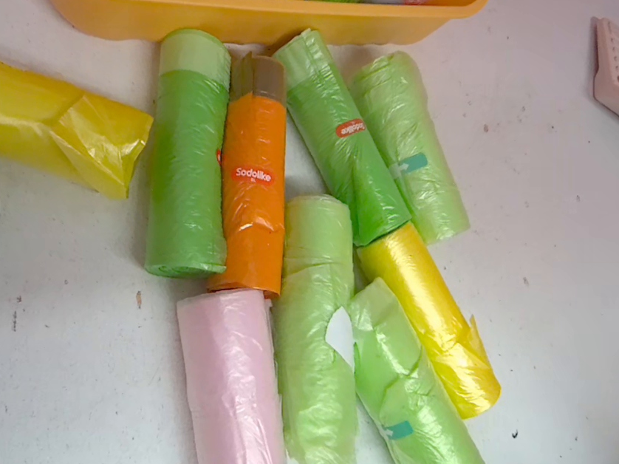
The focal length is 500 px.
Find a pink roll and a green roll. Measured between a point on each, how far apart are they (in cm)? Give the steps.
Pink roll: pixel (224, 326), depth ~ 27.2 cm
Green roll: pixel (435, 455), depth ~ 30.9 cm
Offset across the image ~ 15.4 cm
Depth offset = 30.9 - 27.2 = 3.7 cm
Total distance = sqrt(offset across the image**2 + depth offset**2) = sqrt(15.4**2 + 3.7**2) = 15.8 cm
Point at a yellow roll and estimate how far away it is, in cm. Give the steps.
Location: (396, 261)
Edges: (382, 239), (490, 406)
Apparent size = sqrt((490 - 382)**2 + (406 - 239)**2) = 199 px
Actual size ~ 12.9 cm
Depth = focal length * actual size / apparent size = 500 * 12.9 / 199 = 32.4 cm
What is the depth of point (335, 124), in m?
0.35
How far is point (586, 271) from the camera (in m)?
0.47
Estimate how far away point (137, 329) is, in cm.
29.6
